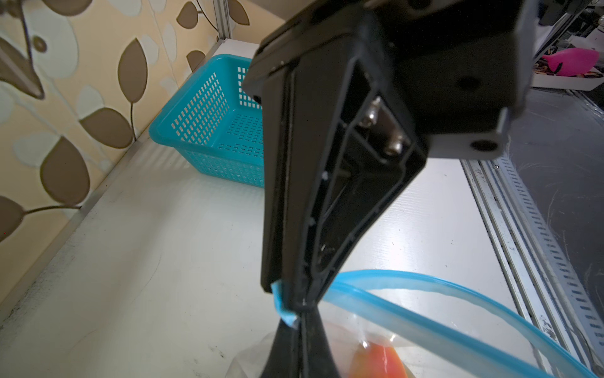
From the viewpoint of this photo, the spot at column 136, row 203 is 36 cm away.
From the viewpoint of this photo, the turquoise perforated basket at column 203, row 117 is 41 cm away.
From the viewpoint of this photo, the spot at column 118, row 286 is 29 cm away.
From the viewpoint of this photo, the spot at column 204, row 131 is 42 cm away.
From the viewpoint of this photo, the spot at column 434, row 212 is 41 cm away.
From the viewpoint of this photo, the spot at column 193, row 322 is 28 cm away.
